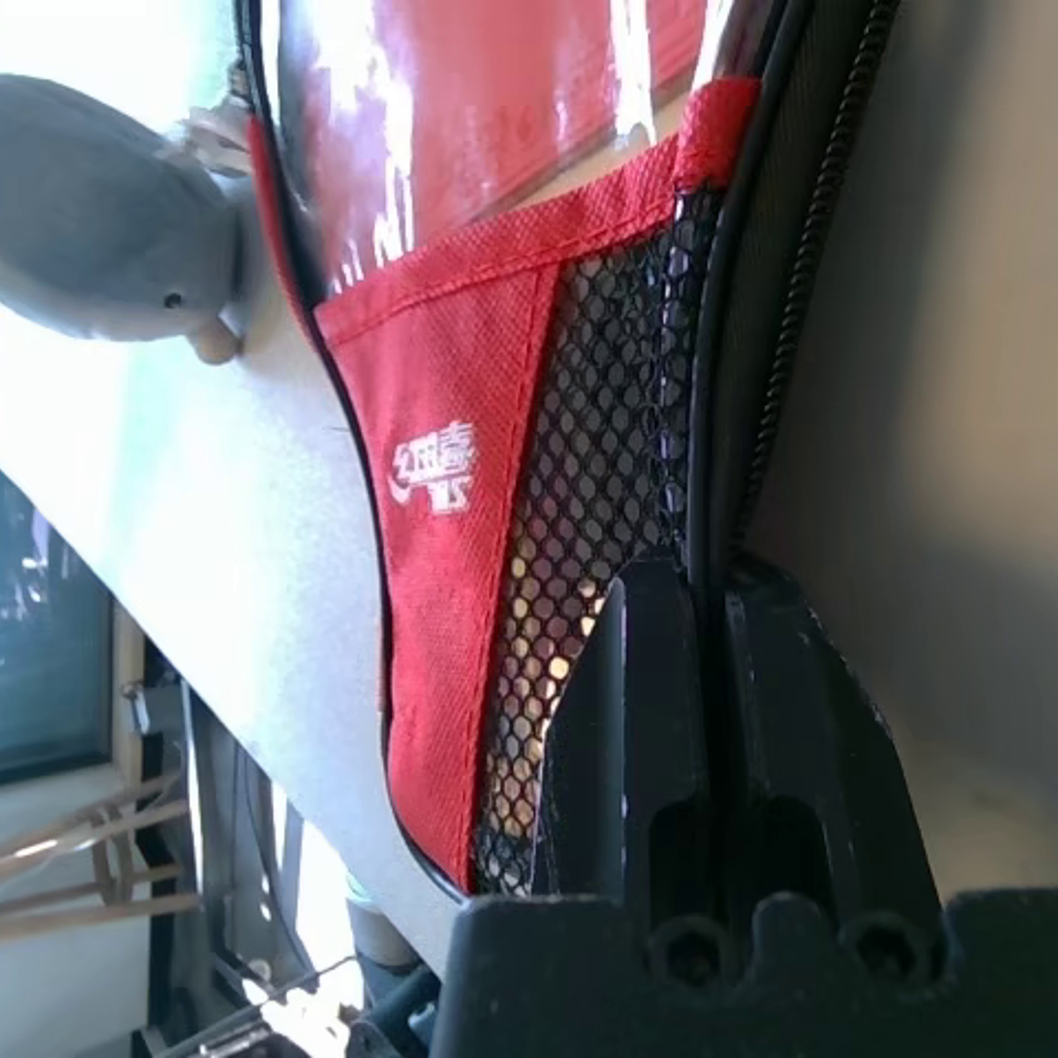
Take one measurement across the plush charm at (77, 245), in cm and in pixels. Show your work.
Real size ≈ 6.6 cm
Endpoints: (61, 331), (105, 104)
Apparent size = √((105 - 61)² + (331 - 104)²) = 231 px
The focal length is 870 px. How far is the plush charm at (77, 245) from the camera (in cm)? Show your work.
Distance from the camera = focal length · real size / apparent size = 870 · 6.6 / 231 = 24.9 cm
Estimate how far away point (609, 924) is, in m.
0.060
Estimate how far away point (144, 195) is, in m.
0.246
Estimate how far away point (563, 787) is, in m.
0.084
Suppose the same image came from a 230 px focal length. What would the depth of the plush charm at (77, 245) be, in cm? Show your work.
Distance from the camera = focal length · real size / apparent size = 230 · 6.6 / 231 = 6.6 cm
